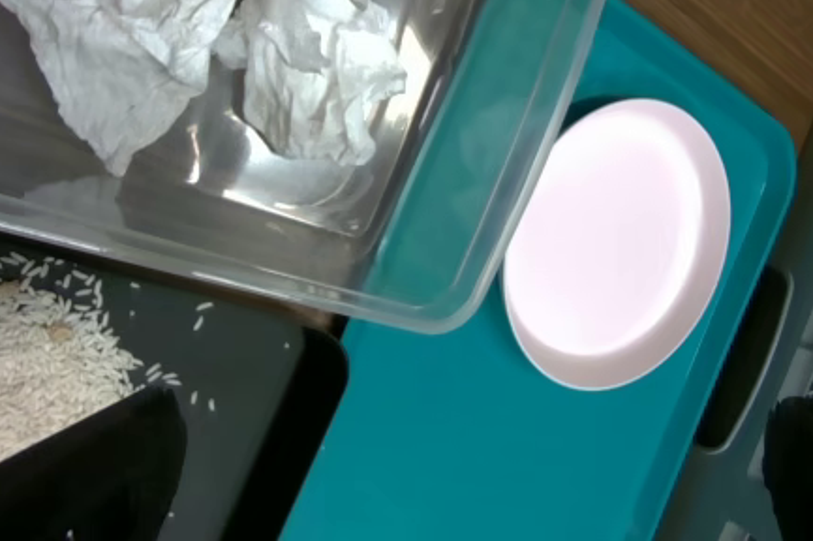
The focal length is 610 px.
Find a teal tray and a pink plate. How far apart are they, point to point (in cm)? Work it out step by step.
Teal tray: pixel (472, 453), depth ≈ 37.9 cm
Pink plate: pixel (614, 260), depth ≈ 41.0 cm
Gap in the image plane ≈ 15.2 cm
Depth gap = 41.0 − 37.9 = 3.1 cm
Straight-line distance = √(gap in the image plane² + depth gap²) = √(15.2² + 3.1²) = 15.5 cm
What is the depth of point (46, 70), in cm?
21.7
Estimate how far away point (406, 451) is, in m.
0.354
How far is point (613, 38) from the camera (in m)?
0.377
